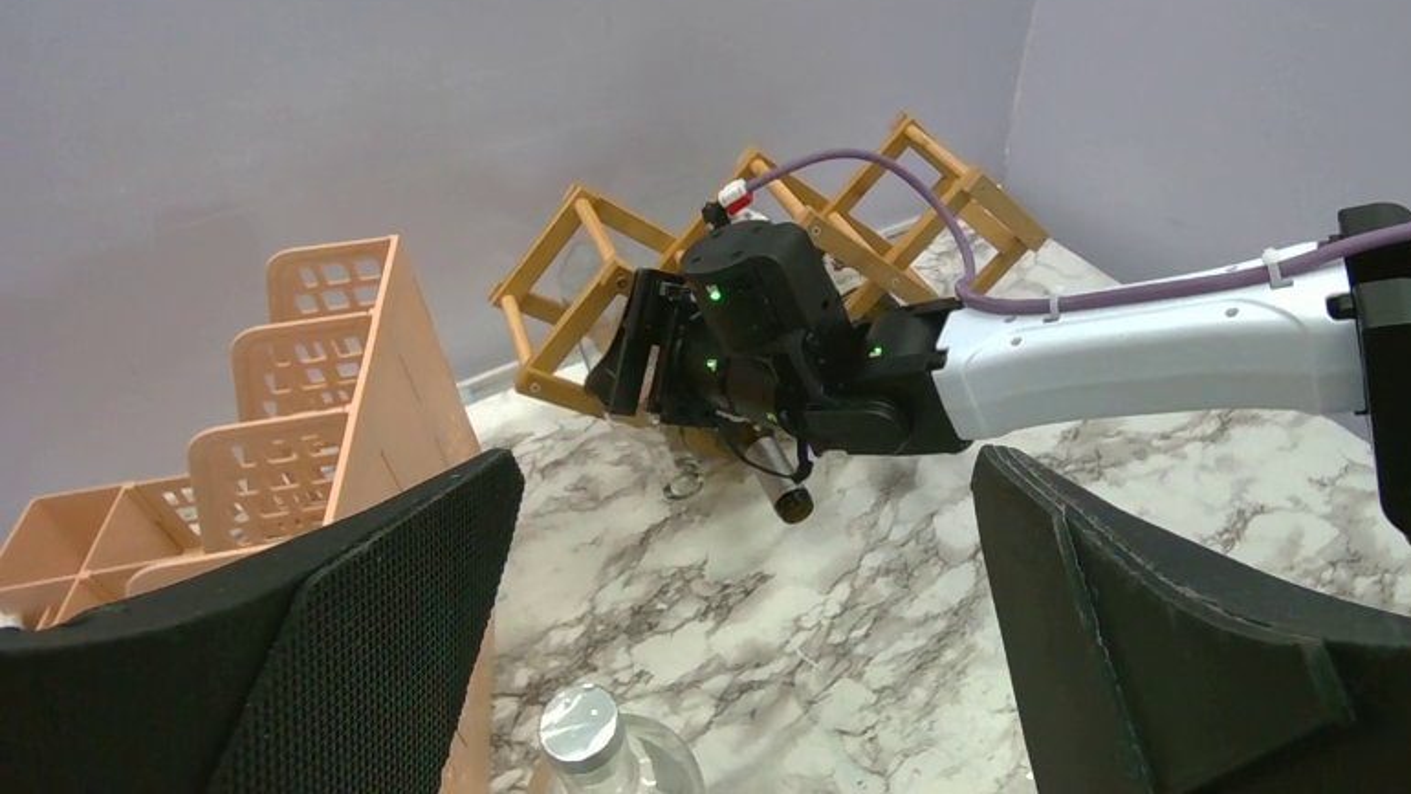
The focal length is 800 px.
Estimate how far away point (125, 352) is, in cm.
62.9
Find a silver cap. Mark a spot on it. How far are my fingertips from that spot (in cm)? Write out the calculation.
Where the fingertips would meet: pixel (745, 464), depth ≈ 14.9 cm
Silver cap: pixel (579, 719), depth ≈ 32.4 cm
Ahead = object depth - fingertip depth = 32.4 - 14.9 = 17.5 cm
Right of the fingertips ≈ -7.6 cm
Down from the fingertips ≈ 12.7 cm
Total distance = sqrt(ahead^2 + right^2 + down^2) = sqrt(17.5^2 + (-7.6)^2 + 12.7^2) = 22.9 cm
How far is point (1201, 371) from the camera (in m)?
0.342
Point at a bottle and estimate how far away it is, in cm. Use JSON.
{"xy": [612, 752], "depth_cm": 32.4}
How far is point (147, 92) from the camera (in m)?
0.541
